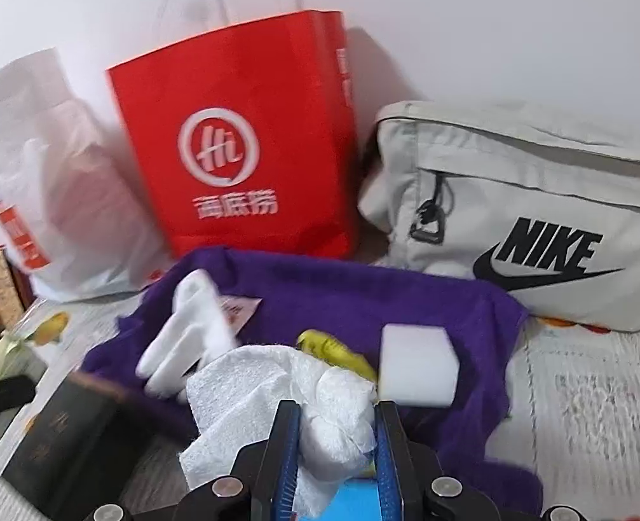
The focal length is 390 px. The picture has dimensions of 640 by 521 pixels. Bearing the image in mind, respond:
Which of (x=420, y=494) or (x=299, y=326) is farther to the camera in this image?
(x=299, y=326)

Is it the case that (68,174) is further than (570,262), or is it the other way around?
(68,174)

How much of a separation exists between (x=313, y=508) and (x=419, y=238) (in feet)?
0.905

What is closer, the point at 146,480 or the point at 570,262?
the point at 146,480

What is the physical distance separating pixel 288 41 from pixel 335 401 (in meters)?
0.302

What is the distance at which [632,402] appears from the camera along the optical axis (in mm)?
233

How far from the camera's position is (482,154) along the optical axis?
0.995ft

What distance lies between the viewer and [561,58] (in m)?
0.345

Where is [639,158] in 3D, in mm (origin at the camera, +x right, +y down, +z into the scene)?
(273, -101, 249)

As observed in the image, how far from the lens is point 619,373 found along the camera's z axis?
0.853 feet

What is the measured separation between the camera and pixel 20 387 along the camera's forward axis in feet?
0.570

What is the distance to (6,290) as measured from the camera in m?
0.707

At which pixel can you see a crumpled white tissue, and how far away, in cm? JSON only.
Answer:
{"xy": [328, 421], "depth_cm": 11.5}

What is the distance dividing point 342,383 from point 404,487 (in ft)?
0.187

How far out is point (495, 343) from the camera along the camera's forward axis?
285mm

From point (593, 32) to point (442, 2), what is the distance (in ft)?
0.597

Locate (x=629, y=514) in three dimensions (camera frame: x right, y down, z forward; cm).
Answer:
(21.3, 16.5, 16.1)

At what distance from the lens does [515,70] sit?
371mm
